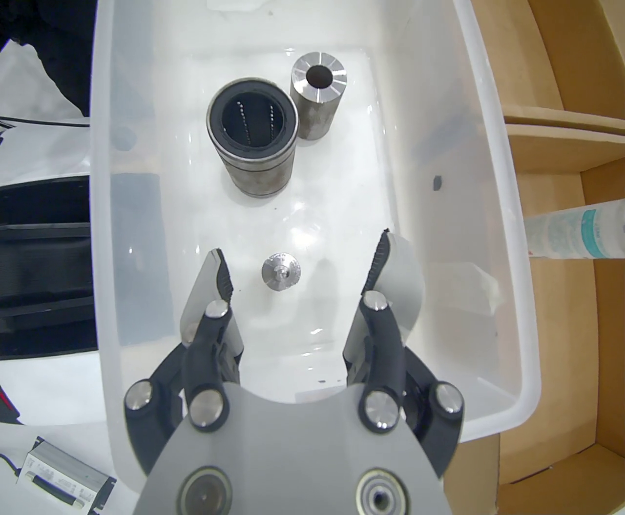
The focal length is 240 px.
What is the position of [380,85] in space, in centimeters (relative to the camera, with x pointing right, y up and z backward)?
(6.9, 14.8, -20.8)

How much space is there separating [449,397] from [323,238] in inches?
5.74

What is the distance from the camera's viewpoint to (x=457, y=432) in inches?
2.34

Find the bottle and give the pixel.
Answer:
[572,235]

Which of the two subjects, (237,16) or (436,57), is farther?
(237,16)

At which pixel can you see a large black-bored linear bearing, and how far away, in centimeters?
[254, 140], 16.9 centimeters

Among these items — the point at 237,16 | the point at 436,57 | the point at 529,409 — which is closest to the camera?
the point at 529,409

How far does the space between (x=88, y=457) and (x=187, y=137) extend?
24.15 inches

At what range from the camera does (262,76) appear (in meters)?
0.202

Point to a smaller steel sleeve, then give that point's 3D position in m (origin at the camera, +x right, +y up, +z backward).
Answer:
(316, 96), at (0.007, 0.099, -0.152)

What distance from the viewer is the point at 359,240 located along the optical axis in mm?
202

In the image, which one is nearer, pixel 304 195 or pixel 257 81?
pixel 257 81

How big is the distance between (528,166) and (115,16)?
31.7 centimetres

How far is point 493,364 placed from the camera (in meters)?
0.122

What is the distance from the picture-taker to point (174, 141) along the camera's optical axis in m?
0.190

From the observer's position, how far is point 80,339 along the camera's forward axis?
410 mm

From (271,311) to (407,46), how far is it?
23.0cm

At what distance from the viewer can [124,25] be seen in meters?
0.110

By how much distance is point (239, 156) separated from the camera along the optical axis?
0.415ft

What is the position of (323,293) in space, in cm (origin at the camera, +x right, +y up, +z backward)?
(1.5, -4.0, -19.6)
